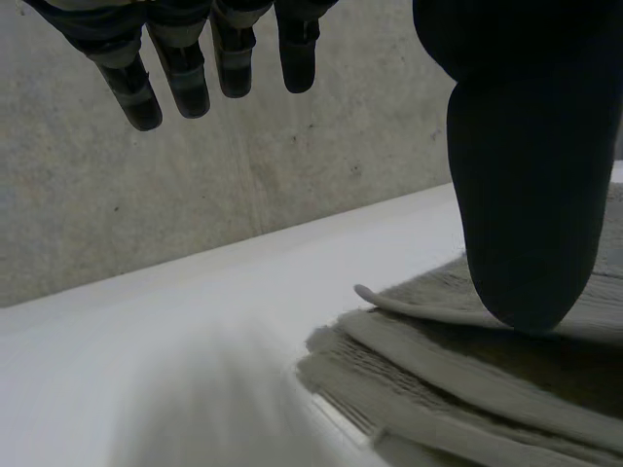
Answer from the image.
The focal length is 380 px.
In this image, the depth of the spot at (275, 224) is roughly 0.685 meters.
The distance between the lens and the spot at (378, 198) is 0.768 meters.
Measured point to point, the spot at (22, 371) and the spot at (273, 93) are 0.516 meters apart.
Of the spot at (22, 371) and the spot at (95, 182), the one with the larger depth is the spot at (95, 182).
The spot at (162, 283) is at a depth of 0.519 meters.
The camera's distance to the spot at (273, 93) comes out to 0.651 meters.
